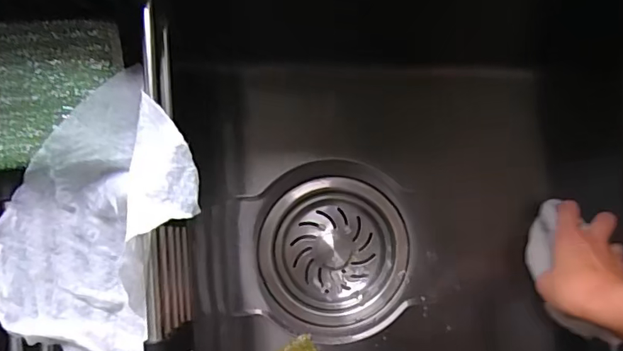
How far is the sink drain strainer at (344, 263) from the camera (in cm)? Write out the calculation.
Opposite edges: (336, 160), (336, 344)
Physical size ≈ 17.9 cm
Size in pixels = 344 − 160 = 184 px
Focal length ≈ 490 px
Depth = focal length × physical size ÷ size in pixels = 490 × 17.9 ÷ 184 = 47.7 cm
